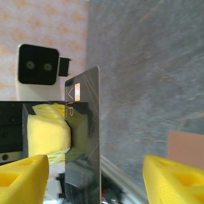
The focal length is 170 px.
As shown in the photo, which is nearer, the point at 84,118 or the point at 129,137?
the point at 84,118

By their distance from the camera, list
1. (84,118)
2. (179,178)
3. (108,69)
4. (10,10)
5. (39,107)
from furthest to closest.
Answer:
(10,10)
(108,69)
(39,107)
(84,118)
(179,178)

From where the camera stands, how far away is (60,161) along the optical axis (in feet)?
0.460

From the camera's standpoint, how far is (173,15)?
12.62 inches

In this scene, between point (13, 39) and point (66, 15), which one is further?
point (66, 15)

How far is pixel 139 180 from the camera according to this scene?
38.6 centimetres

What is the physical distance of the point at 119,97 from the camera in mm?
474

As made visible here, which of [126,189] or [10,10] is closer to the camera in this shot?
[126,189]

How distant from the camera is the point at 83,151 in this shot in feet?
0.315

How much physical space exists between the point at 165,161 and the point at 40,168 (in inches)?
2.40

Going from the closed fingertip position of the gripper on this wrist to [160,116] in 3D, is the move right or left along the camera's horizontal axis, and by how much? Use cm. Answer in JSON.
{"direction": "right", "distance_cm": 12.1}

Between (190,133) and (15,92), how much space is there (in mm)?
663

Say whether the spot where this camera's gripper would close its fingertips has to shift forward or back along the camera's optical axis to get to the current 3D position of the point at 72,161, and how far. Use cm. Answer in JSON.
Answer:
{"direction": "forward", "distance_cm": 1.8}

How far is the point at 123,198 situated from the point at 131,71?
33.3 centimetres

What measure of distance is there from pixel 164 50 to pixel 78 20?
0.593m

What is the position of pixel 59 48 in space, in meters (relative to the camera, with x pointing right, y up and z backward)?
(-0.199, 0.246, -0.761)

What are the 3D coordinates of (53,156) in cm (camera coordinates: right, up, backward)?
(-3.5, -3.9, -11.8)

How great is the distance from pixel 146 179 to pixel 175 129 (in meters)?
0.243

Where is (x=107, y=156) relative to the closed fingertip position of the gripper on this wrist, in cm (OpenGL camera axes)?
(2.0, -13.6, -43.0)

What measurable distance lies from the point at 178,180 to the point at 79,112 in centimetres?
6.0

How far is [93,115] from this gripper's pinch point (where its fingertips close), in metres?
0.029

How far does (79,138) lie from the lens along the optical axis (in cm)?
10.0

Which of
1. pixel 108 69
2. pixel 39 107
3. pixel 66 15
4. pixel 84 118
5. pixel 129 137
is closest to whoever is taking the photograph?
pixel 84 118

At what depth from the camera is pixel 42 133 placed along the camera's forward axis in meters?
0.114

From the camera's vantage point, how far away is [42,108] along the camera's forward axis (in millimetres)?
144

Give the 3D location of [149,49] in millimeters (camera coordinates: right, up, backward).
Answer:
(107, 118, -374)

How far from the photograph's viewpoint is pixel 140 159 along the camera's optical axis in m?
0.387
